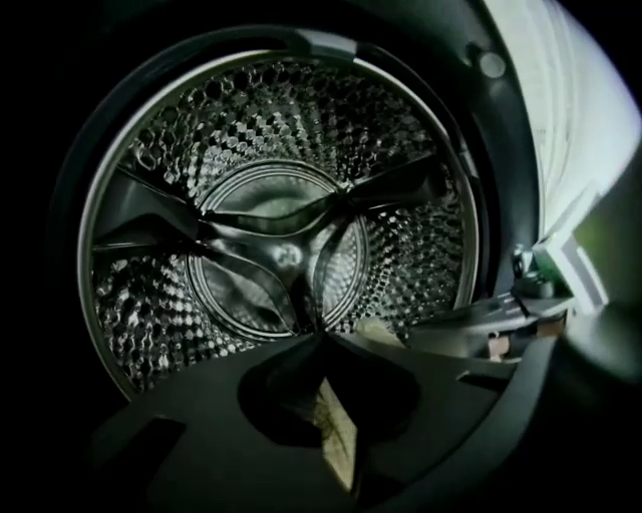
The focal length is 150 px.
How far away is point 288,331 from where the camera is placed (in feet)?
1.399

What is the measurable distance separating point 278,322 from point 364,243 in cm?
37.7

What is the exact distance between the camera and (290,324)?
429mm

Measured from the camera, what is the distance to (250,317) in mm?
373

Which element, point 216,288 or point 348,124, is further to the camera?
point 216,288

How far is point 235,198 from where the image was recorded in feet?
1.127

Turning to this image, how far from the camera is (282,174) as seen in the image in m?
0.384

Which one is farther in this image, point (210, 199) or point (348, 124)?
point (210, 199)

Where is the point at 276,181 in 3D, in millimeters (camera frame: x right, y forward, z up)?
(-124, 381, 212)

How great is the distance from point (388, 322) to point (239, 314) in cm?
39.8

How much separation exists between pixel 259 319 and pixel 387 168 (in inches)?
19.43

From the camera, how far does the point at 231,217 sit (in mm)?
343

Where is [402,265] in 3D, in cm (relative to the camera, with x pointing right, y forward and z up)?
(21.7, 37.4, -1.8)

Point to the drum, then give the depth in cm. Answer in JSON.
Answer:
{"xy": [282, 199], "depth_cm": 39.4}

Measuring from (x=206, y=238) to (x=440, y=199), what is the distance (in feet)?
1.718

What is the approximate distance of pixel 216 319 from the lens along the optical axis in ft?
1.070

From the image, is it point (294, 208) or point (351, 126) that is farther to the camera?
point (294, 208)

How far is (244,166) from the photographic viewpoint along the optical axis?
32.6 centimetres
